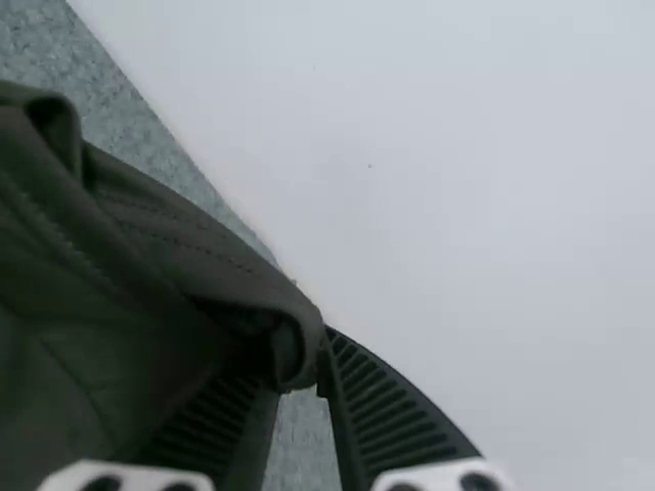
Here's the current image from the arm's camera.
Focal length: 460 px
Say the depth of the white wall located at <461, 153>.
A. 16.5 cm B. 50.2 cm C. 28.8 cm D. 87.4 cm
C. 28.8 cm
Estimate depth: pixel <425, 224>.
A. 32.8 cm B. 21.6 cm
A. 32.8 cm
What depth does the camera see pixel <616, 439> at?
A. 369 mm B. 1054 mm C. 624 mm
A. 369 mm
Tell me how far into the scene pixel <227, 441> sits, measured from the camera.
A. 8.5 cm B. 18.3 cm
A. 8.5 cm
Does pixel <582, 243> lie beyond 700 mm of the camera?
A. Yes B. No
B. No
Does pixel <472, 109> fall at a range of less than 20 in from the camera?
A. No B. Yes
B. Yes
